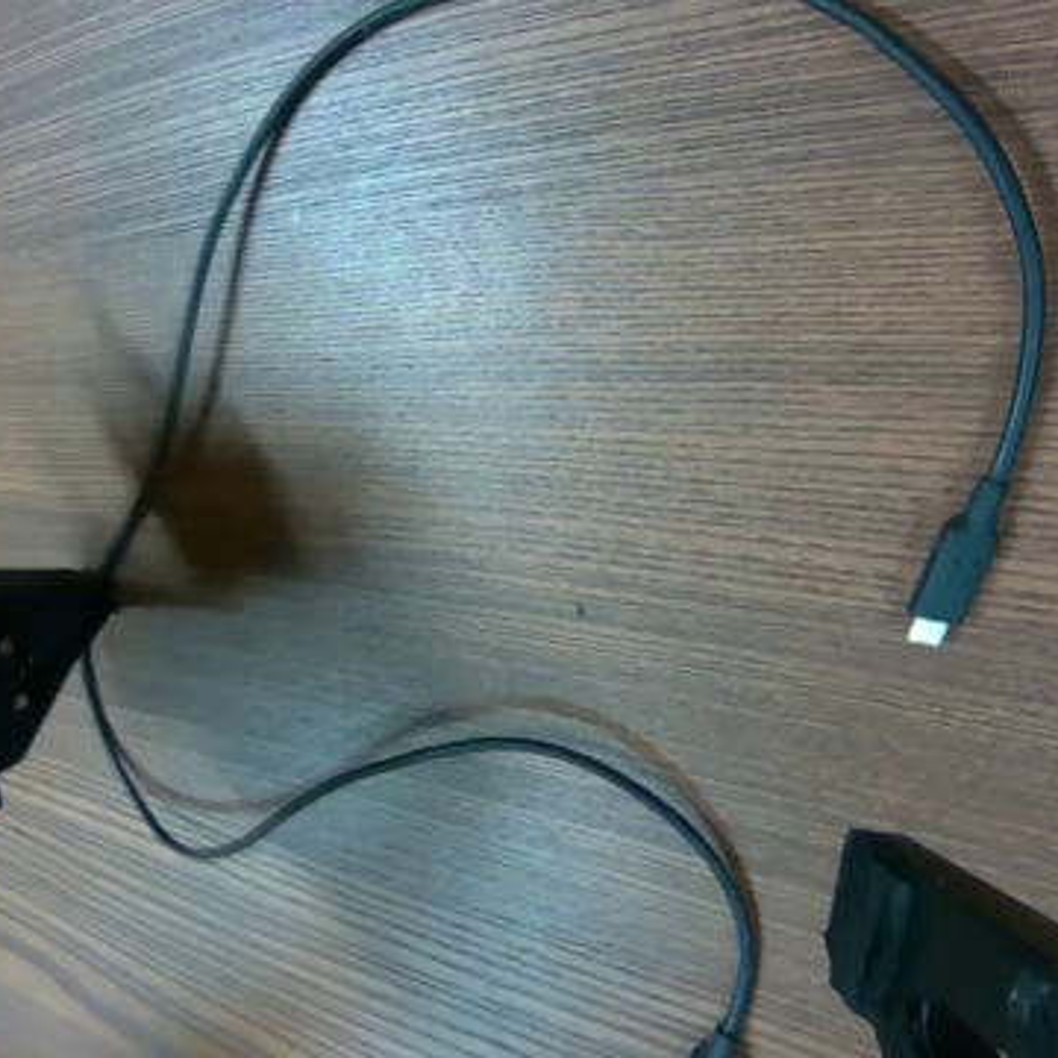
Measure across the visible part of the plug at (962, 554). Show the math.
Physical span ≈ 4.1 cm
Edges: (923, 643), (996, 480)
Span in the image = √((996 - 923)² + (643 - 480)²) = 179 px
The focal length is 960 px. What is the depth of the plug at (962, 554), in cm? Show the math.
Depth = focal length · physical span / span in the image = 960 · 4.1 / 179 = 22.0 cm
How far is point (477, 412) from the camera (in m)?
0.272
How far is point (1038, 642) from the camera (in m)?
0.210
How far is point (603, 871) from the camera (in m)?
0.285
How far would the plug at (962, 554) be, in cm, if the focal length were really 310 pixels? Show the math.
Depth = focal length · physical span / span in the image = 310 · 4.1 / 179 = 7.1 cm
